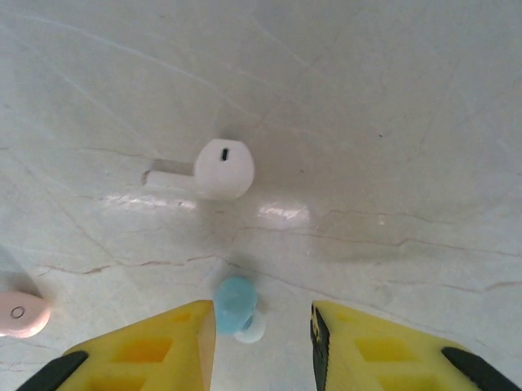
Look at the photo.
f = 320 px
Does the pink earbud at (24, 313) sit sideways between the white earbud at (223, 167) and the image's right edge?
No
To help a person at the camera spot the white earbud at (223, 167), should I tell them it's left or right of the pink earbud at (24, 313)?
Right
